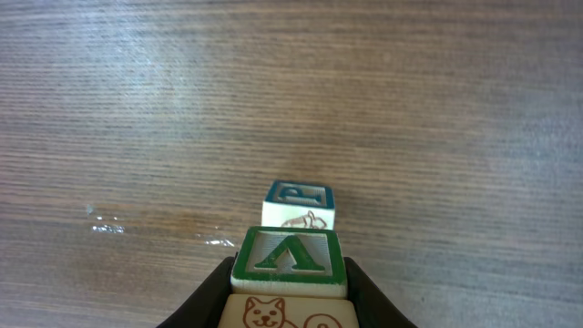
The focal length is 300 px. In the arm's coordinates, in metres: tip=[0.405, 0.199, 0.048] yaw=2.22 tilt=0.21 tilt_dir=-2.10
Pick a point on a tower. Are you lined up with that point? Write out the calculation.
Tower: at (299, 205)
Where the gripper would land: (287, 271)
Gap right in the image ≈ 0.002 m
Gap up in the image ≈ 0.010 m
Image right, in the arm's axes = (cos(yaw), sin(yaw)) = (cos(2.22), sin(2.22)) = (-0.605, 0.797)
Image up, in the arm's axes = (-sin(yaw), cos(yaw)) = (-0.797, -0.605)
Move = gap right × image right + gap up × image up = 0.002 × (-0.605, 0.797) + 0.010 × (-0.797, -0.605) = (-0.009, -0.004) m
Goal = tip + move = (0.405, 0.199) + (-0.009, -0.004) = (0.396, 0.195) m
Distance to move = √((-0.009)² + (-0.004)²) = 0.010 m
Lined up (within 0.02 m)? 0.010 < 0.02, so yes
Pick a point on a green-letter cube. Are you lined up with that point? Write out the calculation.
Green-letter cube: at (291, 253)
Where the gripper would land: (287, 271)
Gap right in the image ≈ 0.002 m
Gap up in the image ≈ 0.009 m
Image right, in the arm's axes = (cos(yaw), sin(yaw)) = (cos(2.22), sin(2.22)) = (-0.605, 0.797)
Image up, in the arm's axes = (-sin(yaw), cos(yaw)) = (-0.797, -0.605)
Move = gap right × image right + gap up × image up = 0.002 × (-0.605, 0.797) + 0.009 × (-0.797, -0.605) = (-0.008, -0.004) m
Goal = tip + move = (0.405, 0.199) + (-0.008, -0.004) = (0.397, 0.195) m
Distance to move = √((-0.008)² + (-0.004)²) = 0.009 m
Lined up (within 0.02 m)? 0.009 < 0.02, so yes
